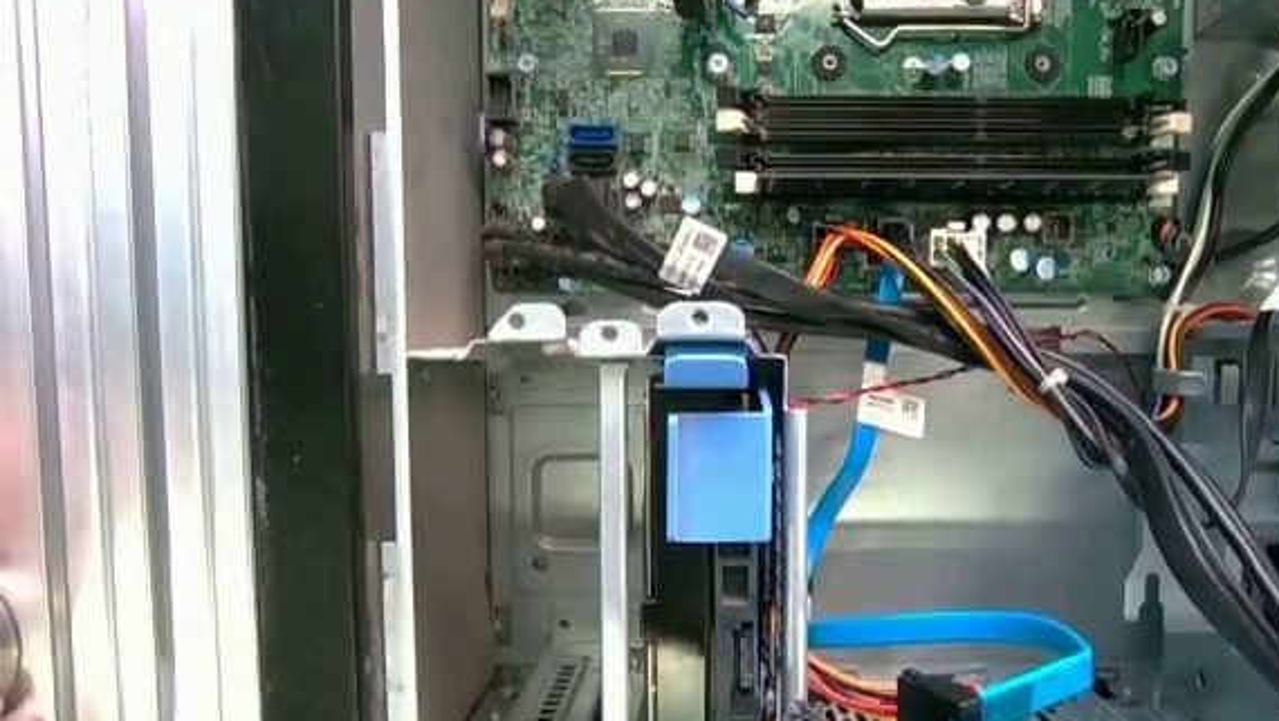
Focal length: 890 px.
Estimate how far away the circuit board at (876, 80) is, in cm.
30.8
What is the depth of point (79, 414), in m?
0.336
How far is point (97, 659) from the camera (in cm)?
34.4
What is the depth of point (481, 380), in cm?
31.9
